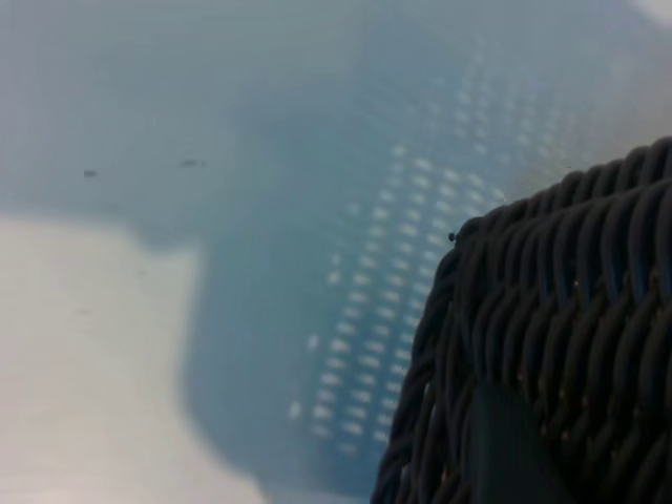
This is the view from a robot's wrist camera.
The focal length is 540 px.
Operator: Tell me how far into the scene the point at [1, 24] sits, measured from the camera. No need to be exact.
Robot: The depth of the point at [1, 24] is 6 in.
